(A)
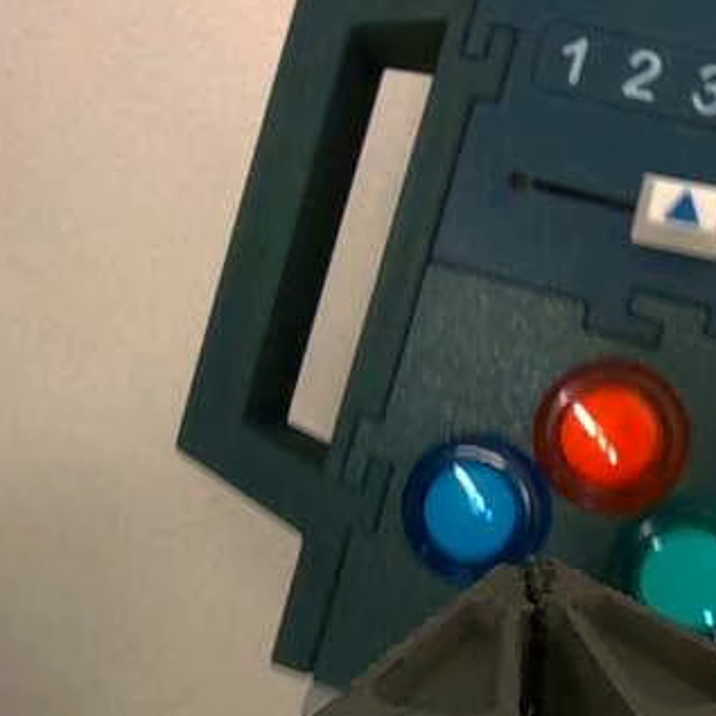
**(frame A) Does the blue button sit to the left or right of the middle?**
Right.

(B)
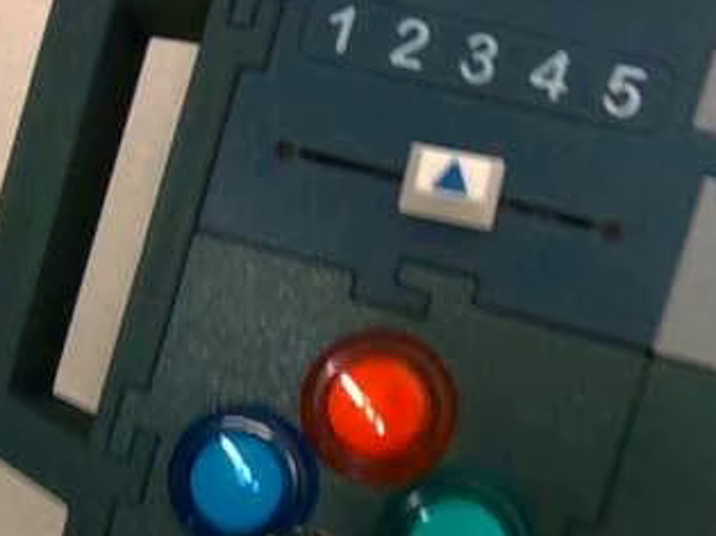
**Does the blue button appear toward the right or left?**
Left.

